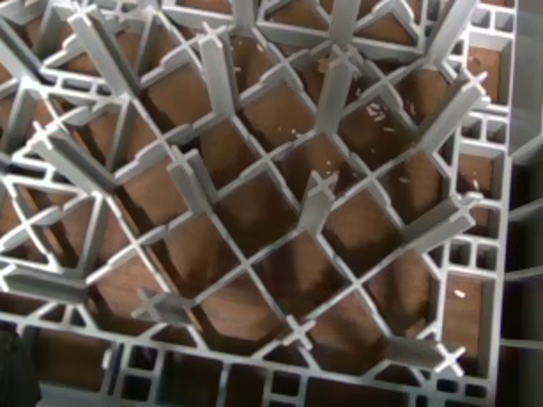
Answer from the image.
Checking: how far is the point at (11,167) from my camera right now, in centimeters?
Roughly 29.6 cm from the viewpoint.
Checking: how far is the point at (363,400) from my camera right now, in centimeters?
Roughly 27.8 cm from the viewpoint.
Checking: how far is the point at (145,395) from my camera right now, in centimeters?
Roughly 27.5 cm from the viewpoint.
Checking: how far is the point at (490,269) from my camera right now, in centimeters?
Roughly 28.5 cm from the viewpoint.
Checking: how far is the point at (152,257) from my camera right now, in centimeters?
Roughly 28.8 cm from the viewpoint.
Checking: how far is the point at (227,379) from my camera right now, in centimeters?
Roughly 27.7 cm from the viewpoint.
